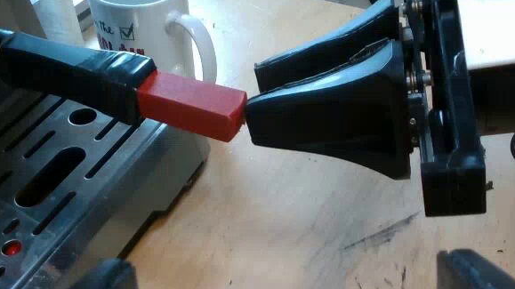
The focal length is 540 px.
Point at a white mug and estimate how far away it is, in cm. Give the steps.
Pixel: (143, 11)
Edges: (99, 40), (193, 16)
Apparent size = sqrt((193 - 99)^2 + (40 - 16)^2) = 97 px
Physical size ≈ 8.3 cm
Depth = focal length * physical size / apparent size = 540 * 8.3 / 97 = 46.2 cm
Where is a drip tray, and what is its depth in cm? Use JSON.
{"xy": [63, 171], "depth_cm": 35.6}
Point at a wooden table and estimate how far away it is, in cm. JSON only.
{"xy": [321, 242], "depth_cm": 38.2}
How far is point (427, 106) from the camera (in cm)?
20.2
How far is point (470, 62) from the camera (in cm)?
19.6
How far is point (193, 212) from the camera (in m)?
0.400
